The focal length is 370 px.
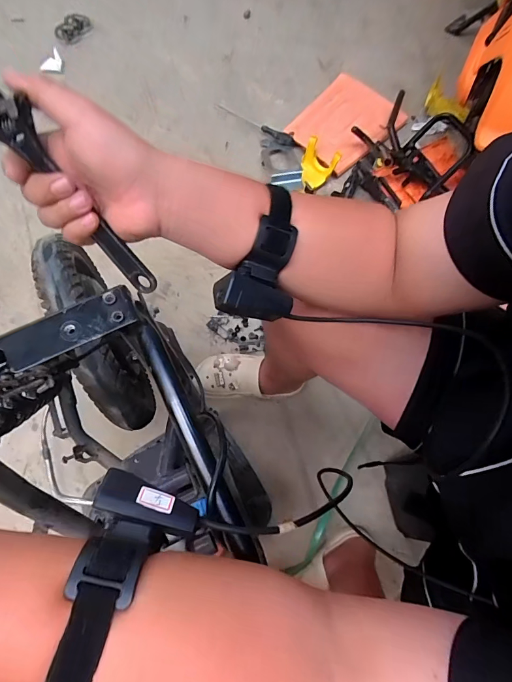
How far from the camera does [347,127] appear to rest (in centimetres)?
115.9

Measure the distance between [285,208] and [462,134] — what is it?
1121 millimetres

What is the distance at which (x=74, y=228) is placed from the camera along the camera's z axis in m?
0.28

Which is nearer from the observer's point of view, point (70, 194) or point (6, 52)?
point (70, 194)

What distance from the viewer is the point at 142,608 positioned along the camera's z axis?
18.0 centimetres

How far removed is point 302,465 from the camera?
0.87 m

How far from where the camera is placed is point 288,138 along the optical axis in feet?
3.77

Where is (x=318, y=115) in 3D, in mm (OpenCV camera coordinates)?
(189, -701, 1161)

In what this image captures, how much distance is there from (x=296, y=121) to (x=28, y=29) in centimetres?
102.0

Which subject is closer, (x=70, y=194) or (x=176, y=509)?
(x=176, y=509)

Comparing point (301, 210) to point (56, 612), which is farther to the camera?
point (301, 210)

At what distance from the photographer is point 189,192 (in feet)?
0.93

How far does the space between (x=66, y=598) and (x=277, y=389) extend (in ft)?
2.22

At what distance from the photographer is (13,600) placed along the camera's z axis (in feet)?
0.57

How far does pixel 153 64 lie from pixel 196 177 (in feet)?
4.37

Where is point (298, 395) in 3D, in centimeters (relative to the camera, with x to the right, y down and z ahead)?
(10.1, 13.4, 90.3)

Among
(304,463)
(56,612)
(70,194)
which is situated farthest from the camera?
(304,463)

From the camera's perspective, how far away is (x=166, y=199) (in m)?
0.28

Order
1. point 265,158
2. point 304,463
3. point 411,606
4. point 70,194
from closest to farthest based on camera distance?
point 411,606, point 70,194, point 304,463, point 265,158

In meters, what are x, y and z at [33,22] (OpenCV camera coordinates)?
(-0.784, -1.121, 1.247)

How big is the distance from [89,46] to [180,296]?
938 millimetres

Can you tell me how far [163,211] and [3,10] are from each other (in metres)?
1.61

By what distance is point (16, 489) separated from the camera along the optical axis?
0.37 metres
